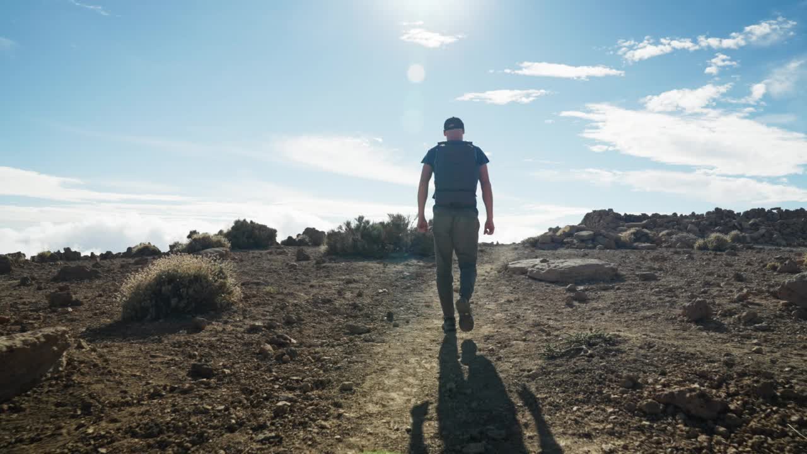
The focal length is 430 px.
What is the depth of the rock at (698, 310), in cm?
529.7
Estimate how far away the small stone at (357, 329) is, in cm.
564.5
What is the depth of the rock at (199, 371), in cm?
382.6
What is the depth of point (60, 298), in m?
6.262
